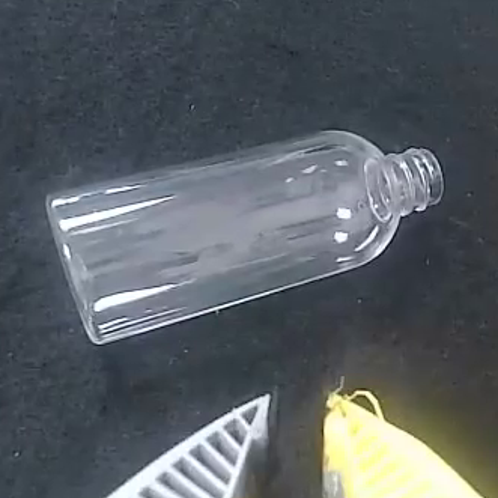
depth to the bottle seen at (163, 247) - 18.4 cm
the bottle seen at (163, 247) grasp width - 4.4 cm
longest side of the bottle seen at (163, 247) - 11.3 cm
